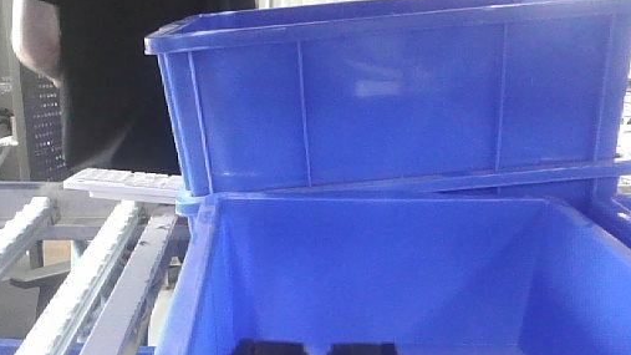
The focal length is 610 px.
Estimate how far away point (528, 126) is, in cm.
59.4
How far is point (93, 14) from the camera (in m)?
0.986
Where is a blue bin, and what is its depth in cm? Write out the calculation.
Pixel: (500, 80)
Edge pixels: (169, 109), (627, 73)
Apparent span = √((627 − 169)² + (109 − 73)²) = 459 px
Actual span ≈ 43.0 cm
Distance from the camera = focal length × actual span / apparent span = 610 × 43.0 / 459 = 57.1 cm
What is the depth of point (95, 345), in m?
0.593
